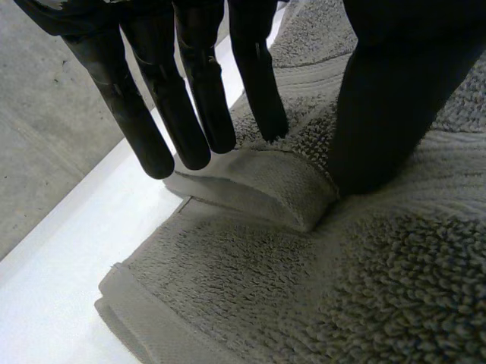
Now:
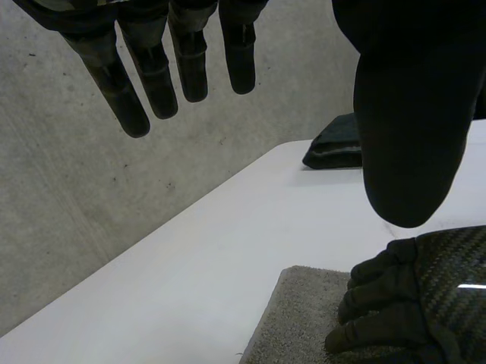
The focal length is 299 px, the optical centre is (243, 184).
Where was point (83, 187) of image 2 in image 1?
[19, 95]
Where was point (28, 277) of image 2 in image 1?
out of view
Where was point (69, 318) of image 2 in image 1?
[45, 232]
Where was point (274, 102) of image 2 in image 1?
out of view
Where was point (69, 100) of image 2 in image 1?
out of view
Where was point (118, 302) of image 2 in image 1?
[89, 199]
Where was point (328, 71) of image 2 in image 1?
out of view
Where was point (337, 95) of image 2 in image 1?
out of view
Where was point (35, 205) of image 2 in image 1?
out of view
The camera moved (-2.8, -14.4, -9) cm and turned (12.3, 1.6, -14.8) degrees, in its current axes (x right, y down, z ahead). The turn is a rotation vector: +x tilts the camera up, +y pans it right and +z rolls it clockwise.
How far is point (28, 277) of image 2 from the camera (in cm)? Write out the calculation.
Same point in image 1: out of view, so can't triangulate
Depth ≈ 54.9 cm
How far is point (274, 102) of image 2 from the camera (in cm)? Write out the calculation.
Same point in image 1: out of view, so can't triangulate
Depth ≈ 100.3 cm
